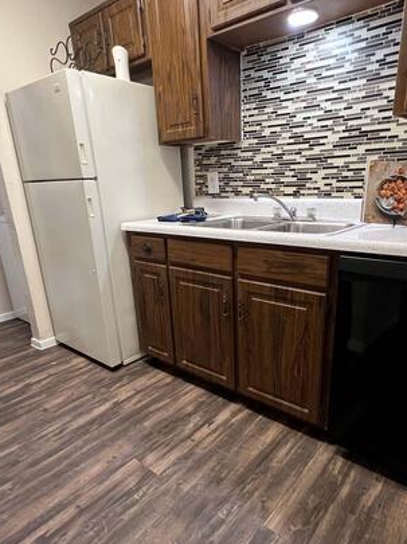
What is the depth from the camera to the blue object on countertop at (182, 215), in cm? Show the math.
Opposite edges: (157, 217), (208, 215)
Physical size across the view ≈ 29.2 cm
Size in the image = √((208 − 157)² + (217 − 215)²) = 51 px
Focal length ≈ 330 px
Distance = focal length × physical size / size in the image = 330 × 29.2 / 51 = 188.9 cm
